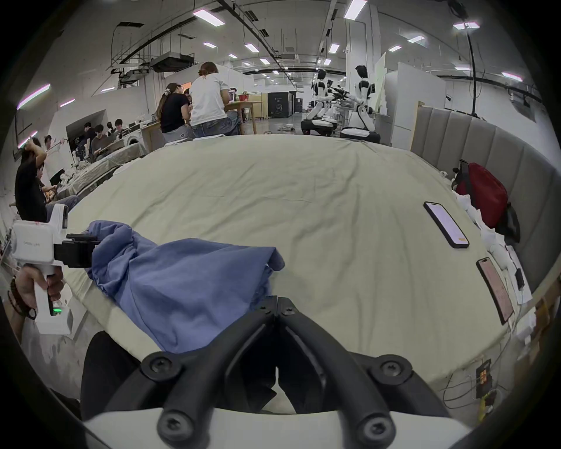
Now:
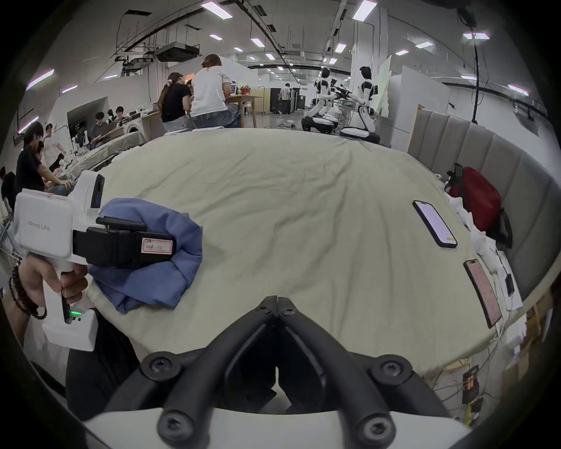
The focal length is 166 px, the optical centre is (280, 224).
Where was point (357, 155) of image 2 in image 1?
[363, 157]
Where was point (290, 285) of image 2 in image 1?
[315, 302]
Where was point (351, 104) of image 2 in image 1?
[349, 104]
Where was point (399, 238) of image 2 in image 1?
[415, 243]
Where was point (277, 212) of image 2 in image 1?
[293, 224]
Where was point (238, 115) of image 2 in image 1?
[238, 122]
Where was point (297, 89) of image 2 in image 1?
[294, 93]
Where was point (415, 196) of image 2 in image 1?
[425, 197]
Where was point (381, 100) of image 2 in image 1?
[378, 98]
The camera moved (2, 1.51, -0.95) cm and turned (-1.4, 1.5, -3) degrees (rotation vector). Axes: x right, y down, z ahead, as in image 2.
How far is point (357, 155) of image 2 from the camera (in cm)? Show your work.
In image 1: (363, 157)
Lens distortion: too large to triangulate
Estimated depth ~ 60.7 cm
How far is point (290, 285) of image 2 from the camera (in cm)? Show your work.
In image 1: (315, 302)
Lens distortion: too large to triangulate
Estimated depth ~ 18.7 cm
